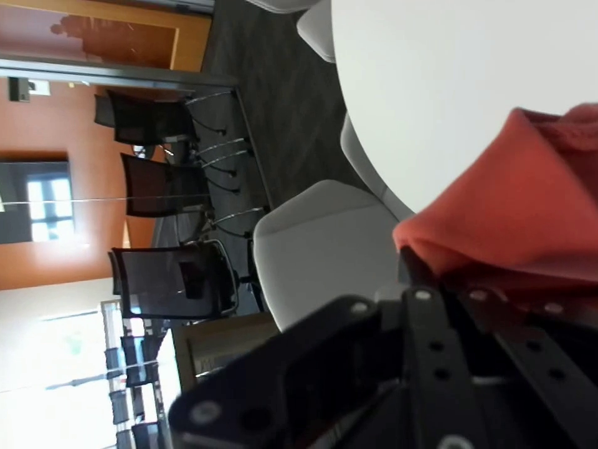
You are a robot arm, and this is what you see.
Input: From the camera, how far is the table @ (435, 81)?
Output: Somewhere near 27.1 in.
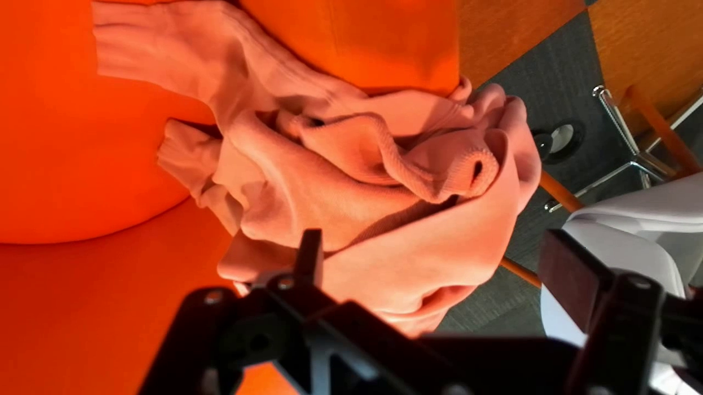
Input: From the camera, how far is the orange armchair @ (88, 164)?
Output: Somewhere near 22.6 in.
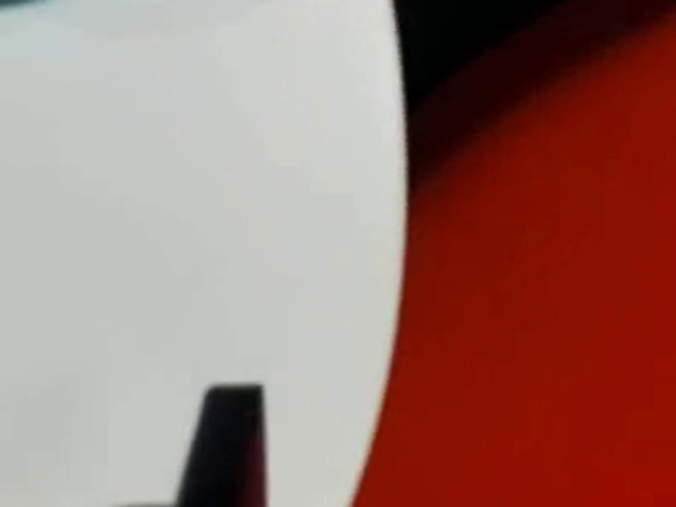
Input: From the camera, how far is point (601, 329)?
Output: Somewhere near 33.1 in.
